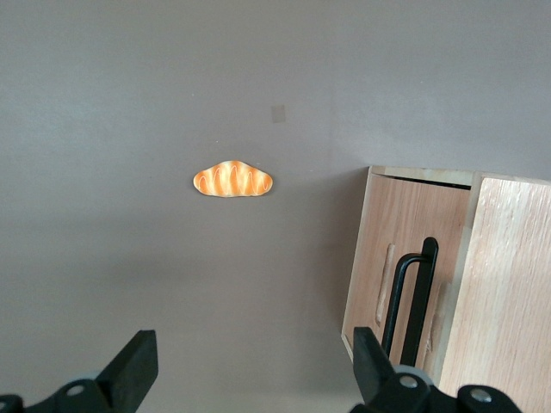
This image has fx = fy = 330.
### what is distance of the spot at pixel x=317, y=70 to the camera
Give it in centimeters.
58.1 centimeters

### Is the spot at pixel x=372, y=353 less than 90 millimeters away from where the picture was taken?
no

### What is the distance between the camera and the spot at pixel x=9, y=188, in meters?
0.586 meters

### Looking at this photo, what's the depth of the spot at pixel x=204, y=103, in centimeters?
58.0 centimeters

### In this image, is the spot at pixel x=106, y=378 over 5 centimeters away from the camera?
yes

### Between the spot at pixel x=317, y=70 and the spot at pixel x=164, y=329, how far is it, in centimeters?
55.4 centimeters

